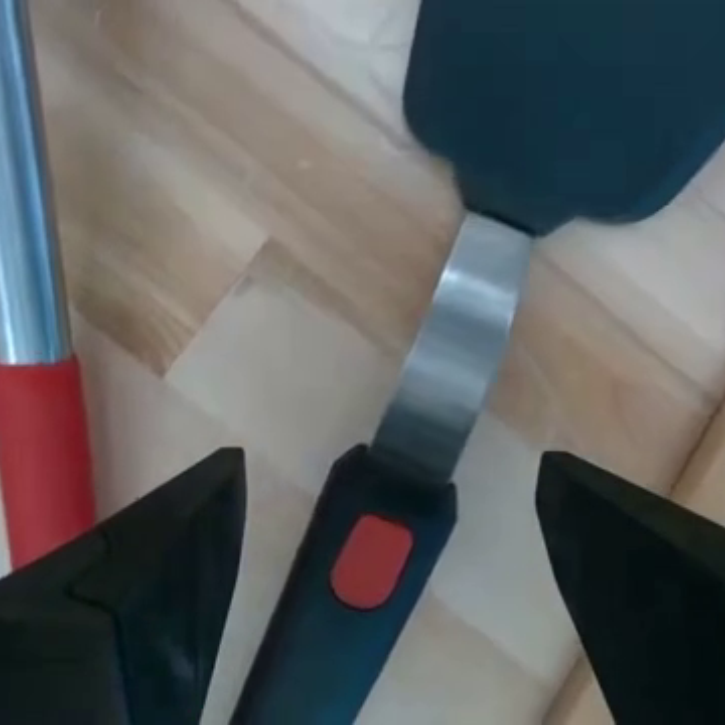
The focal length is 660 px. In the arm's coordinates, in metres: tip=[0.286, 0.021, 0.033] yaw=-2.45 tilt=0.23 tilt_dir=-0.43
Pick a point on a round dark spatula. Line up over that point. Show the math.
Round dark spatula: pixel (581, 97)
Spot straight below the gripper: (396, 442)
Offset right in the image ≈ 0.035 m
Offset up in the image ≈ 0.069 m
Image right, in the arm's axes = (cos(yaw), sin(yaw)) = (cos(-2.45), sin(-2.45)) = (-0.770, -0.638)
Image up, in the arm's axes = (-sin(yaw), cos(yaw)) = (0.638, -0.770)
Move = offset right * image right + offset up * image up = 0.035 * (-0.770, -0.638) + 0.069 * (0.638, -0.770) = (0.017, -0.075) m
Target = tip + move = (0.286, 0.021) + (0.017, -0.075) = (0.303, -0.054) m
Length of the move = sqrt(0.017^2 + (-0.075)^2) = 0.077 m
Lined up already (within 0.02 m)? 0.077 >= 0.02, so no
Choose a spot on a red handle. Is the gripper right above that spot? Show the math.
Red handle: pixel (35, 391)
Spot straight below the gripper: (396, 442)
Offset right in the image ≈ -0.077 m
Offset up in the image ≈ 0.008 m
Image right, in the arm's axes = (cos(yaw), sin(yaw)) = (cos(-2.45), sin(-2.45)) = (-0.770, -0.638)
Image up, in the arm's axes = (-sin(yaw), cos(yaw)) = (0.638, -0.770)
Move = offset right * image right + offset up * image up = -0.077 * (-0.770, -0.638) + 0.008 * (0.638, -0.770) = (0.064, 0.043) m
Target = tip + move = (0.286, 0.021) + (0.064, 0.043) = (0.350, 0.064) m
Length of the move = sqrt(0.064^2 + 0.043^2) = 0.077 m
Lined up (within 0.02 m)? 0.077 >= 0.02, so no
